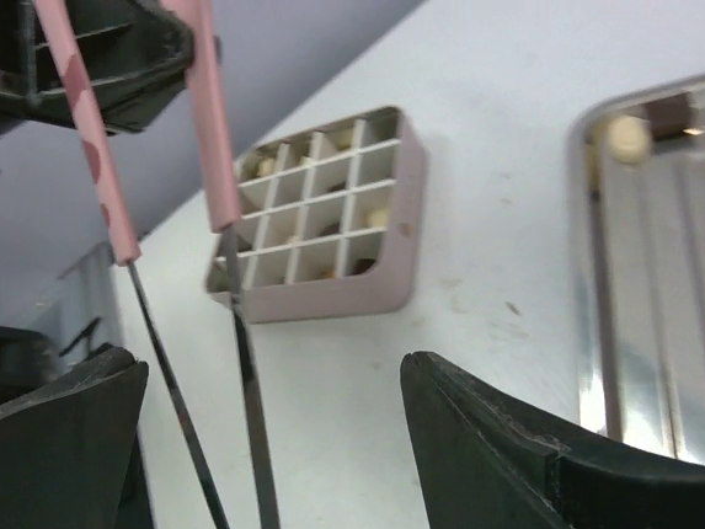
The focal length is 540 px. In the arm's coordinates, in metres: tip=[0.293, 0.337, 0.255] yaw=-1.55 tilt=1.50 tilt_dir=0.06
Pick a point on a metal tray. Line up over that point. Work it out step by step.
Metal tray: at (689, 226)
Where the gripper would land: (491, 526)
Gap right in the image ~ 0.165 m
Gap up in the image ~ 0.162 m
Image right, in the arm's axes = (cos(yaw), sin(yaw)) = (cos(-1.55), sin(-1.55)) = (0.021, -1.000)
Image up, in the arm's axes = (-sin(yaw), cos(yaw)) = (1.000, 0.021)
Move = gap right * image right + gap up * image up = 0.165 * (0.021, -1.000) + 0.162 * (1.000, 0.021) = (0.165, -0.162) m
Target = tip + move = (0.293, 0.337) + (0.165, -0.162) = (0.458, 0.175) m
Length of the move = sqrt(0.165**2 + (-0.162)**2) = 0.231 m
Already lined up (within 0.02 m)? 0.231 >= 0.02, so no
